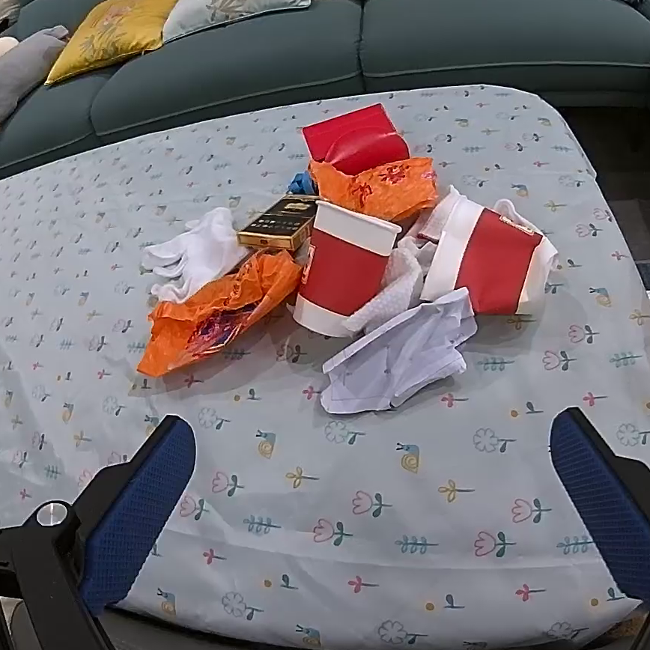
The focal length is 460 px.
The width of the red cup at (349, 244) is 0.05 m.
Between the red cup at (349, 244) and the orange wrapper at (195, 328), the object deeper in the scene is the orange wrapper.
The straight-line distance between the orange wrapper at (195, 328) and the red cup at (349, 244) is 0.15 m.
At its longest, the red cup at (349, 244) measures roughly 0.09 m.
